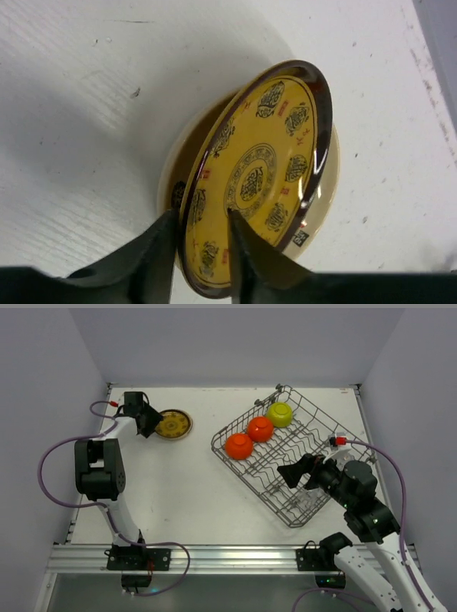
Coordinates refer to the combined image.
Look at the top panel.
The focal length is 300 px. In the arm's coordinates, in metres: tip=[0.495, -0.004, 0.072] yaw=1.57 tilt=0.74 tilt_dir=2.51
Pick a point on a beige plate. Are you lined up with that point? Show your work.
Beige plate: at (332, 179)
Where the gripper would land if lowered vertically: (162, 199)
Gap right in the image ≈ 0.134 m
Gap up in the image ≈ 0.002 m
Image right, in the arm's axes = (cos(yaw), sin(yaw)) = (cos(1.57), sin(1.57)) = (0.001, 1.000)
Image up, in the arm's axes = (-sin(yaw), cos(yaw)) = (-1.000, 0.001)
Move = gap right * image right + gap up * image up = 0.134 * (0.001, 1.000) + 0.002 * (-1.000, 0.001) = (-0.002, 0.134) m
Target = tip + move = (0.495, -0.004) + (-0.002, 0.134) = (0.493, 0.130) m
Length of the move = sqrt((-0.002)^2 + 0.134^2) = 0.134 m
Lined up (within 0.02 m)? 0.134 >= 0.02, so no
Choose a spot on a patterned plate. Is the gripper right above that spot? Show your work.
Patterned plate: at (261, 171)
Where the gripper would land if lowered vertically: (162, 199)
Gap right in the image ≈ 0.067 m
Gap up in the image ≈ 0.015 m
Image right, in the arm's axes = (cos(yaw), sin(yaw)) = (cos(1.57), sin(1.57)) = (0.001, 1.000)
Image up, in the arm's axes = (-sin(yaw), cos(yaw)) = (-1.000, 0.001)
Move = gap right * image right + gap up * image up = 0.067 * (0.001, 1.000) + 0.015 * (-1.000, 0.001) = (-0.015, 0.067) m
Target = tip + move = (0.495, -0.004) + (-0.015, 0.067) = (0.480, 0.063) m
Length of the move = sqrt((-0.015)^2 + 0.067^2) = 0.069 m
Lined up (within 0.02 m)? 0.069 >= 0.02, so no
